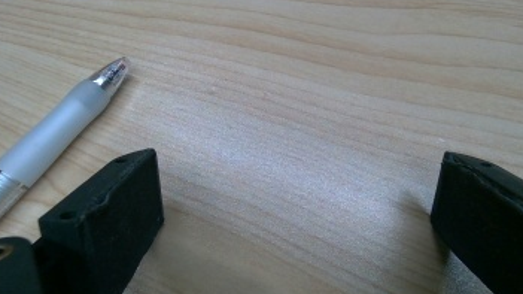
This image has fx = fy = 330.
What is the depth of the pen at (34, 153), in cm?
9.6
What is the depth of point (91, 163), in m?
0.108
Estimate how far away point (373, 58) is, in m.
0.129
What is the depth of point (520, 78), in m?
0.125
